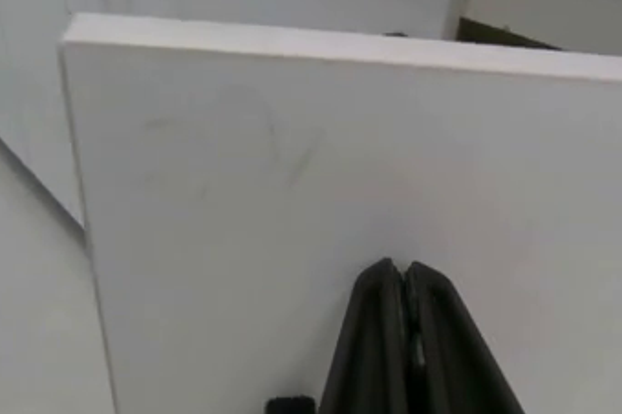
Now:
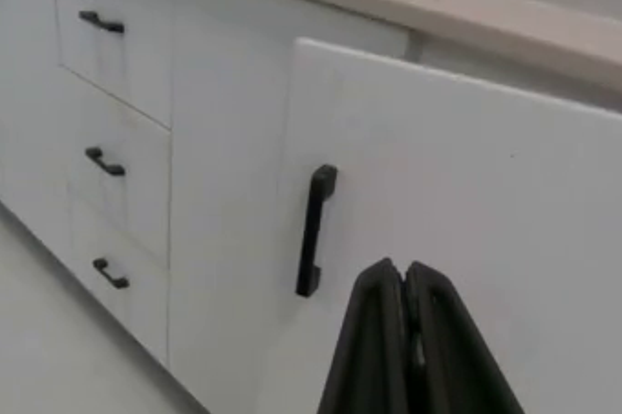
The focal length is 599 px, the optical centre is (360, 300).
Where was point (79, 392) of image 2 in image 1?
[103, 369]
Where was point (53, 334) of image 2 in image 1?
[78, 306]
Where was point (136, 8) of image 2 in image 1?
out of view
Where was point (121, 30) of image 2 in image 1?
out of view
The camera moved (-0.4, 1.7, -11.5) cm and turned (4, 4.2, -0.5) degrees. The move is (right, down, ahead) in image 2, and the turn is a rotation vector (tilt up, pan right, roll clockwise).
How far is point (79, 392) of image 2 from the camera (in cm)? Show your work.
Match in image 1: (103, 369)
Lens distortion: small
Without the rotation = (103, 369) rotated by (-4, -4.2, 0.5) degrees = (45, 412)
Disparity in x = 45 - 79 = -34 px
Pixels from centre = 45 - 360 = -315 px
Depth = (focal length × move right - pixels from centre × move ahead) / disparity = (599 × (-0.4) - (-315) × (-11.5)) / (-34) = (-239.6 - 3622.5) / (-34) = -3862.1 / (-34) = 113.6 cm
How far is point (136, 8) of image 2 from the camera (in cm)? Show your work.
Match in image 1: out of view, so can't triangulate
Depth by eye ≈ 91.2 cm
